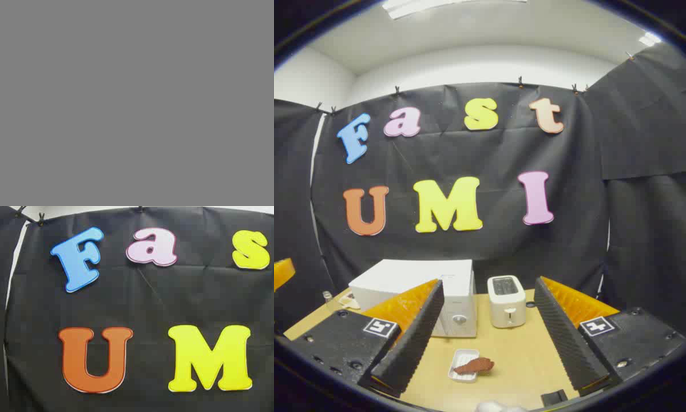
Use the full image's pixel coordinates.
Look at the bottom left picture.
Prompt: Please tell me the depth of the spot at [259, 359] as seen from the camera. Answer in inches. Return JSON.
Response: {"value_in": 32.3}

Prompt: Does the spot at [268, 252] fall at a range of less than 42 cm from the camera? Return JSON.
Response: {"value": false}

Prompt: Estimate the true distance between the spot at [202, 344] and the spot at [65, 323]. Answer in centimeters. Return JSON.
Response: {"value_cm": 57.3}

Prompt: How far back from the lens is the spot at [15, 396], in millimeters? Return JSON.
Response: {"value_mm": 816}

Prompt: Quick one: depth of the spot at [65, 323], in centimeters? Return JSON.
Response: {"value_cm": 92.7}

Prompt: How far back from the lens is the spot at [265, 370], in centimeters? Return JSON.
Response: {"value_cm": 79.7}

